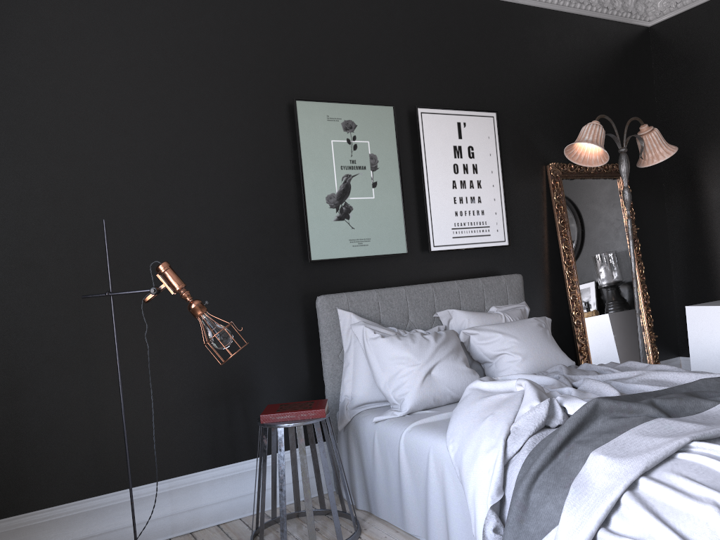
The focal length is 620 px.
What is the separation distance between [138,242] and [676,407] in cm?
288

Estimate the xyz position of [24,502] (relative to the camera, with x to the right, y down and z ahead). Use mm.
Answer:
(-1757, 1153, 3270)

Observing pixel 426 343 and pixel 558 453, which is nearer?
pixel 558 453

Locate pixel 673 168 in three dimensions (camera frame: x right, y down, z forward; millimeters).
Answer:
(2977, -1084, 5925)

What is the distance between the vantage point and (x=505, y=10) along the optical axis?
5.09 meters

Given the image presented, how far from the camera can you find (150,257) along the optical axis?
3.63 m

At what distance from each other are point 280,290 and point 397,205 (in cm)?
107

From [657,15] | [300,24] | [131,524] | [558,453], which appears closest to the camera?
[558,453]

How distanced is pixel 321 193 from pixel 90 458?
2.11m

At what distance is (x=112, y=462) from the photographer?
11.4 ft

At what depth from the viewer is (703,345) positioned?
5140 mm

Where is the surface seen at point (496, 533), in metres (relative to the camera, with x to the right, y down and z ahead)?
(0.51, 0.94, 2.34)

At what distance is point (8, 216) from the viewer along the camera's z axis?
10.8ft

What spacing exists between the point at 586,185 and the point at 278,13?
9.79 feet

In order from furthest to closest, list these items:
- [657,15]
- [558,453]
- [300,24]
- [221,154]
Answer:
[657,15] → [300,24] → [221,154] → [558,453]

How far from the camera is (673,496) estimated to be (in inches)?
77.6

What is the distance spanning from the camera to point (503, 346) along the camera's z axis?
4.05 metres

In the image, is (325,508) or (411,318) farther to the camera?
(411,318)

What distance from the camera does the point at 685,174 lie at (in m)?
5.82

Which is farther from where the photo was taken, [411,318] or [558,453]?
[411,318]

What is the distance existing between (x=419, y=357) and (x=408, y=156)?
162 cm

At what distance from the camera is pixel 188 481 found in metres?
3.67

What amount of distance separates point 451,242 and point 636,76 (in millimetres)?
2823
